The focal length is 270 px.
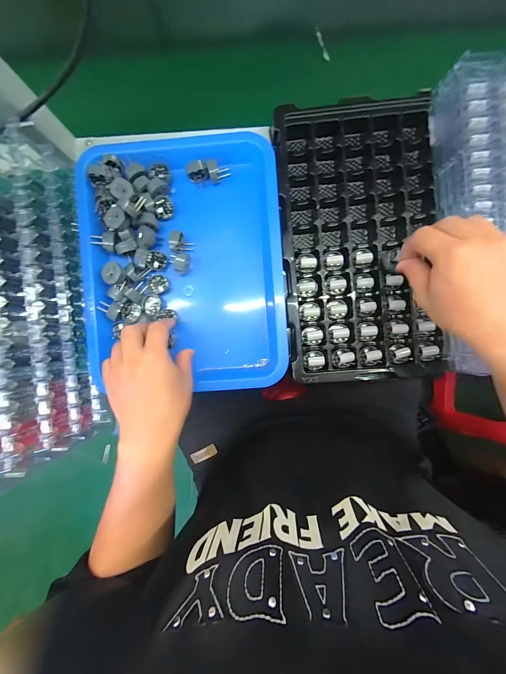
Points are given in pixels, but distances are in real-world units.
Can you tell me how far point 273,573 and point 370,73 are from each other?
145.0 cm

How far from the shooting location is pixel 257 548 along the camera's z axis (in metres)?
0.229

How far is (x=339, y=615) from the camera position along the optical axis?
0.186 metres

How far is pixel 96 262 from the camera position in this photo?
357mm

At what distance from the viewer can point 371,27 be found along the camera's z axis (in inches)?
35.31

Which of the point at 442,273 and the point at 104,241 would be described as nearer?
the point at 442,273

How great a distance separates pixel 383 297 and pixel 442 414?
88.8 cm

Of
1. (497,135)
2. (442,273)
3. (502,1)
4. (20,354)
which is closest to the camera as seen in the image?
(442,273)

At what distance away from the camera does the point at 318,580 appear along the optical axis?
0.692 ft

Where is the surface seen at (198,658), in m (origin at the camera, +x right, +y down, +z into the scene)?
(-0.035, 0.208, 0.171)

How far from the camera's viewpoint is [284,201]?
34.3cm

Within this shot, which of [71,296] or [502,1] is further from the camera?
[502,1]

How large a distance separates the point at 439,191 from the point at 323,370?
276mm

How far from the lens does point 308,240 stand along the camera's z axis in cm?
37.4

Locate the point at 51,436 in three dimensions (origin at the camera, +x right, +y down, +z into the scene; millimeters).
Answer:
(-221, 109, 291)

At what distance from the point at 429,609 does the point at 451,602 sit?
1.9 centimetres

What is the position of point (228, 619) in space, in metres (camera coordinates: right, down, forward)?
(-0.017, 0.197, 0.186)

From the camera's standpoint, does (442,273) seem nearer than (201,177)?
Yes

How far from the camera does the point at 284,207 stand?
343 mm

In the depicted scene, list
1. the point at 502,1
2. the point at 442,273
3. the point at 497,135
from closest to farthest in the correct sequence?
the point at 442,273, the point at 497,135, the point at 502,1

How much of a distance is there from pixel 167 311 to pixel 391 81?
4.119 ft

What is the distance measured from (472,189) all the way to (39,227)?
515 millimetres

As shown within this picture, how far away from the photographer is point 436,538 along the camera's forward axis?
0.742 ft
